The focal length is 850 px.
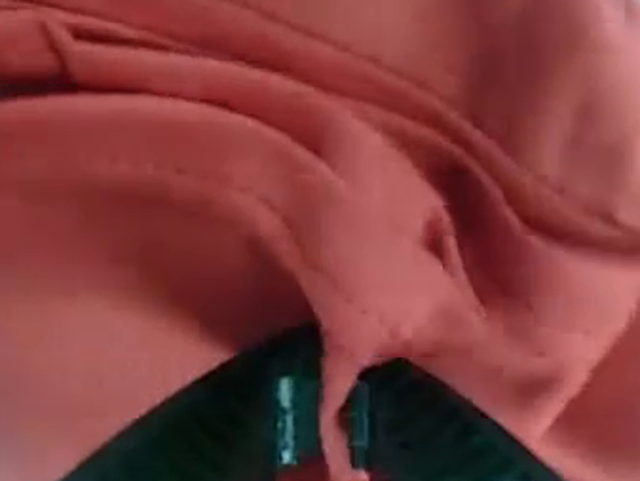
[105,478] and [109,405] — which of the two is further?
[109,405]

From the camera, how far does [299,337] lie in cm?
12.5

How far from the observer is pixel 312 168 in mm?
114

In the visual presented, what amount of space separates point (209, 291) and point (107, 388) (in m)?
0.023

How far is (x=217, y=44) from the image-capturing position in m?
0.111

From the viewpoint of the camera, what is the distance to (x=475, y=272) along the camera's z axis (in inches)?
4.75

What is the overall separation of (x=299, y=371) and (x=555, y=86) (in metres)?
0.052

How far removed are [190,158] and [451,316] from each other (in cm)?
4.2

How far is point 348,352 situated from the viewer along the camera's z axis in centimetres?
12.3

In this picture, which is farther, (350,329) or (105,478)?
(350,329)

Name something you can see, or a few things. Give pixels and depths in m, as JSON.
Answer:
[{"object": "red shirt", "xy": [164, 179], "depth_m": 0.116}]

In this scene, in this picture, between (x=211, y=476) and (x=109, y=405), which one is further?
(x=109, y=405)

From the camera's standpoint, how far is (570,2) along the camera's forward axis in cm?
10.3

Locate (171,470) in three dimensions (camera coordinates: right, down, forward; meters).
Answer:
(-0.017, 0.026, 0.099)

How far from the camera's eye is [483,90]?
111mm

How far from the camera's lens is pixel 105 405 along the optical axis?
132 mm

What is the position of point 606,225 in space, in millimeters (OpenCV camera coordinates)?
(39, -2, 114)
